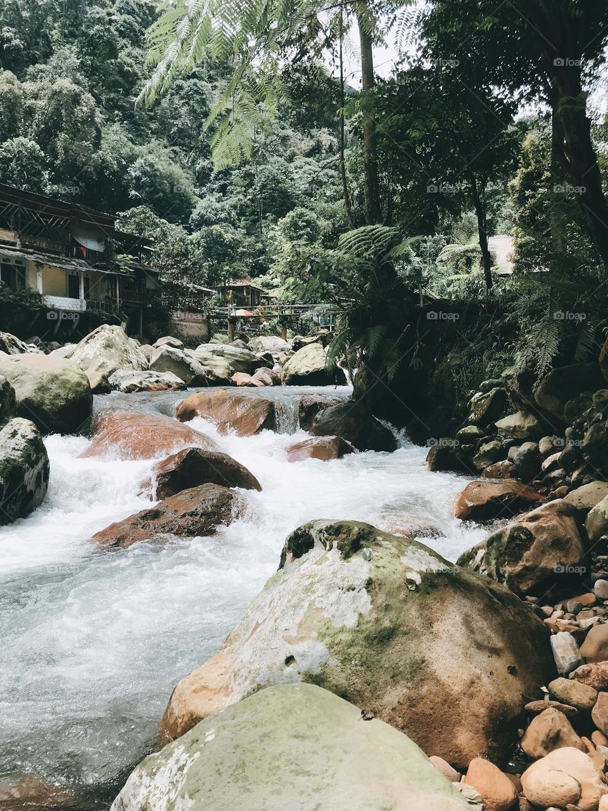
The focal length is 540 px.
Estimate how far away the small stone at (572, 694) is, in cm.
230.5
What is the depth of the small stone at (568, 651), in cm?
263.1
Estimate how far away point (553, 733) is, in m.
2.150
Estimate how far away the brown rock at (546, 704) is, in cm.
228.7
